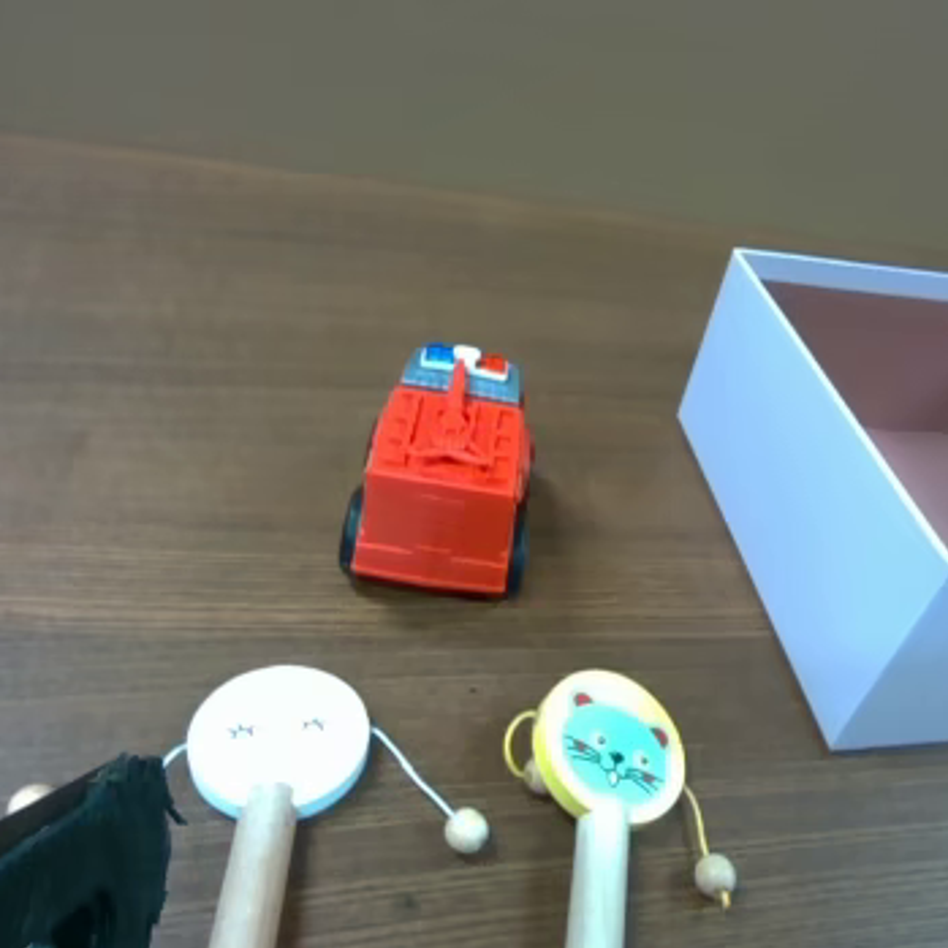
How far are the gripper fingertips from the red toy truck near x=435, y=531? Approximately 19.3 cm.
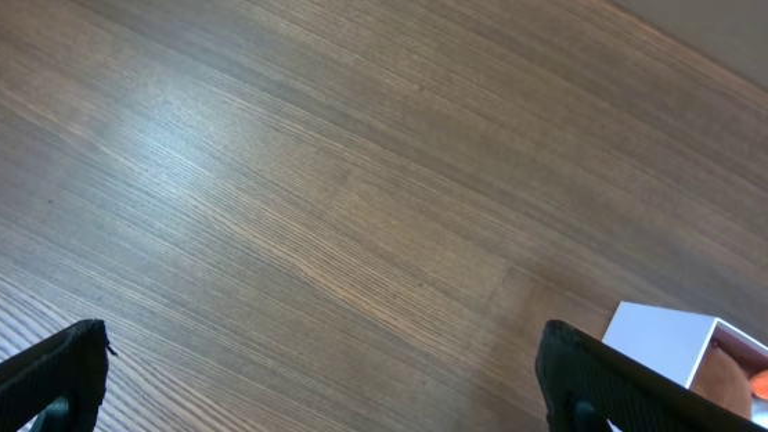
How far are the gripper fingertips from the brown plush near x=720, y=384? Approximately 36.4 cm.
